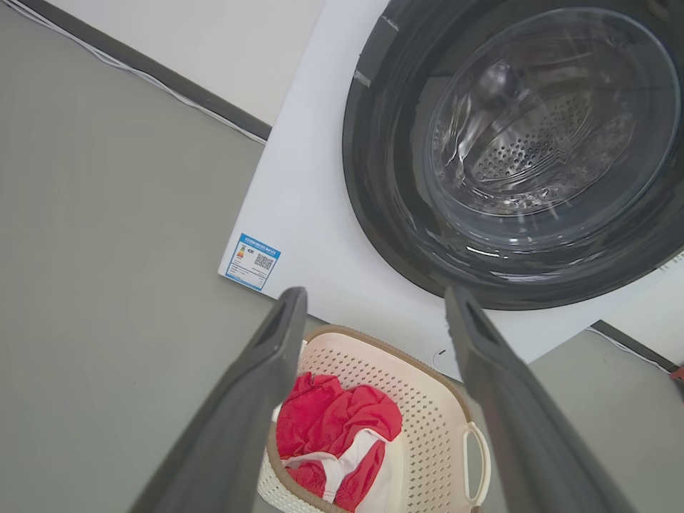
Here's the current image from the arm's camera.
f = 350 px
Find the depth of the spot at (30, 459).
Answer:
405 mm.
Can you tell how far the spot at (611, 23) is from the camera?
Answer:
302 mm.
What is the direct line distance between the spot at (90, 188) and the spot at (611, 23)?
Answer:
823 mm.
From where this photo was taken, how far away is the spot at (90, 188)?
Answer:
674 mm.
